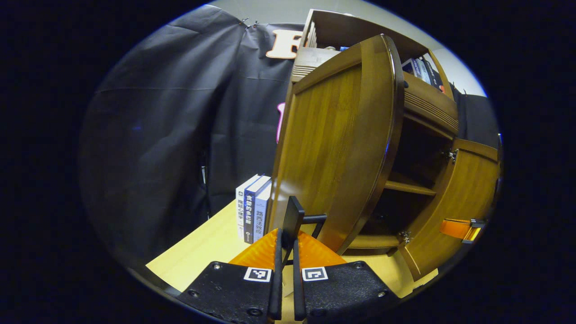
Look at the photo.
How far is the surface at (297,105) from where the picture was taken? Roughly is fine.
Answer:
29 cm
For this image, is the camera closer to the surface at (376,92) or not, when compared with the surface at (346,60)? True or false?
Answer:
true
What depth does the camera see the surface at (379,175) at? Roughly is fine.
Answer:
8 cm
How far is the surface at (387,101) from where the picture was taken? Roughly is fine.
Answer:
7 cm
Give me the range from the camera to the surface at (380,155). Roughly is fine.
Answer:
8 cm
Depth to the surface at (220,186), please. Roughly is fine.
Answer:
71 cm
